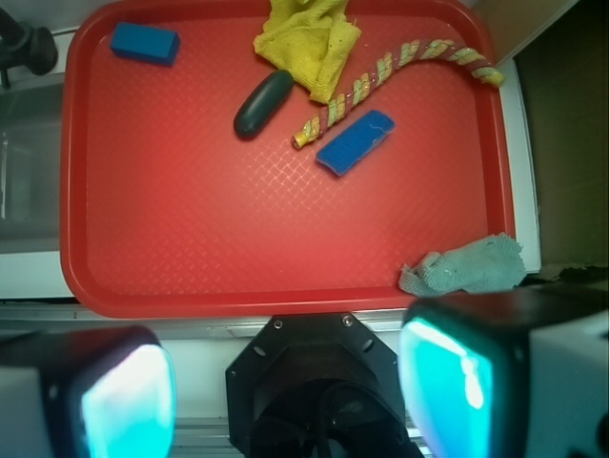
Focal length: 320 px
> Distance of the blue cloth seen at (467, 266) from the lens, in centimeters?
Roughly 24.9 cm.
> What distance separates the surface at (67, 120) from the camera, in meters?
Roughly 0.268 m.
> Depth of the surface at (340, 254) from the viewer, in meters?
Roughly 0.282 m.
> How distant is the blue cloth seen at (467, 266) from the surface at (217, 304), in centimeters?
Roughly 20.7 cm.
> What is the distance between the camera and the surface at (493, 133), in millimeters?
Roughly 280 mm.
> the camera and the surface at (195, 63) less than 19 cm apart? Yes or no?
No.
